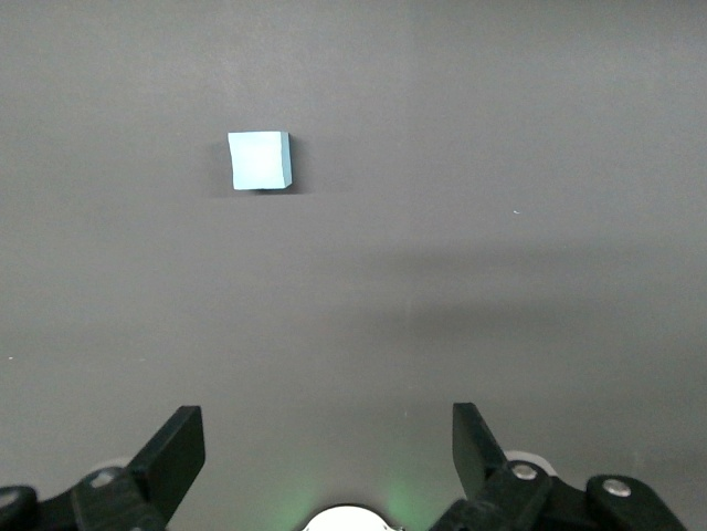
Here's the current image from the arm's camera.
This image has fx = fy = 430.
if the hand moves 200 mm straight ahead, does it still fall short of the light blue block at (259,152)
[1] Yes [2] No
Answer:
1
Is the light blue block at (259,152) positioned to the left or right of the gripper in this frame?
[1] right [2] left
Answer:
2
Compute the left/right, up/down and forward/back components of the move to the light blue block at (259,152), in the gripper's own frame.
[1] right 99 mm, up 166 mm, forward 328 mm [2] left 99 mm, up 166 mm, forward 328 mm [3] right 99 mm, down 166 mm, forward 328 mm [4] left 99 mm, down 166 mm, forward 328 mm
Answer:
2
